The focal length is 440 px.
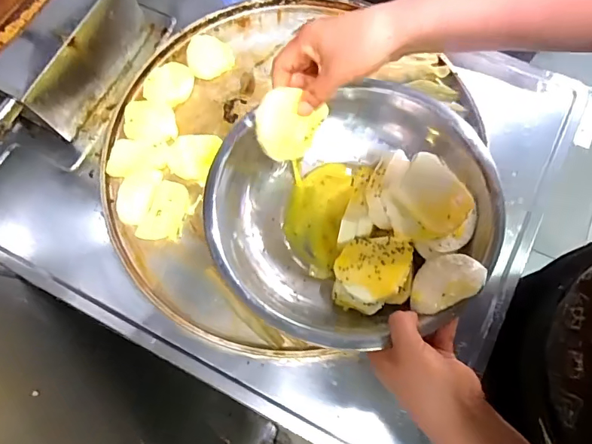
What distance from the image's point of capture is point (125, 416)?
645 mm

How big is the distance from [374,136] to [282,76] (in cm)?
12.9

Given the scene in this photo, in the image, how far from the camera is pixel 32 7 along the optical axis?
1.805 feet

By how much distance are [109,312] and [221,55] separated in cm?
40.3

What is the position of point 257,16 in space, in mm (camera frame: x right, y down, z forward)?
(-59, -320, 687)

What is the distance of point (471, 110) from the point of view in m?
0.622

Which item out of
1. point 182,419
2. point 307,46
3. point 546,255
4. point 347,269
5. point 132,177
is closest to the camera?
point 307,46

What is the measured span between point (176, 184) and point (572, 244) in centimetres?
111.9

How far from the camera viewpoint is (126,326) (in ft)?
1.931

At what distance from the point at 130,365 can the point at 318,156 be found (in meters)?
0.479

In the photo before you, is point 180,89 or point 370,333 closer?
point 370,333

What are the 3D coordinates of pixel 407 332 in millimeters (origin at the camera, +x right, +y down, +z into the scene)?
(92, 91, 362)

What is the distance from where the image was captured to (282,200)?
0.495 m

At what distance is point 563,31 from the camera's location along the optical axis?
0.328 m

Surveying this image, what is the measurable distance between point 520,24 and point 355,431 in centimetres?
47.5

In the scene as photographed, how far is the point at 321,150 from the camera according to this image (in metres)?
0.500

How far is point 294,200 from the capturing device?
49.9 centimetres

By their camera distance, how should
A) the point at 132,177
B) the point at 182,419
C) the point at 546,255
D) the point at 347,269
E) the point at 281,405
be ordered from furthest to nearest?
the point at 546,255
the point at 182,419
the point at 132,177
the point at 281,405
the point at 347,269

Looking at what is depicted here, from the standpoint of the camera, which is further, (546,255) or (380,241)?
(546,255)

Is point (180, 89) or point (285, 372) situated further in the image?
point (180, 89)

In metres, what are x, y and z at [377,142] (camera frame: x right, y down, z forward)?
(0.090, -0.088, 0.488)

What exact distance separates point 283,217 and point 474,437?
0.902ft

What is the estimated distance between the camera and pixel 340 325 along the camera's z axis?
1.308 ft
